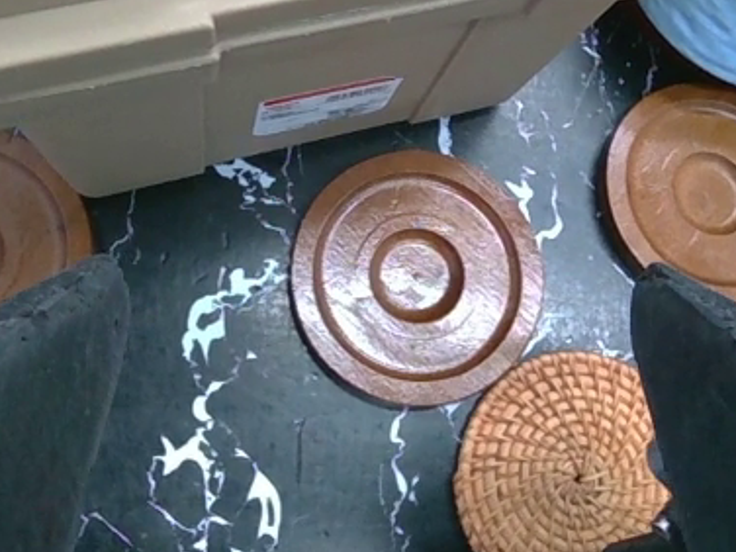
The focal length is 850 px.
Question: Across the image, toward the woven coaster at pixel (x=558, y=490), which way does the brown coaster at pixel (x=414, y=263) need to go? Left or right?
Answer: Right

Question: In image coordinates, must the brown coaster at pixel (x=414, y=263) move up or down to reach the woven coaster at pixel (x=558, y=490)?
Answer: Down

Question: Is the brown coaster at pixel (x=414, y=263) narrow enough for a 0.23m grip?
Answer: Yes

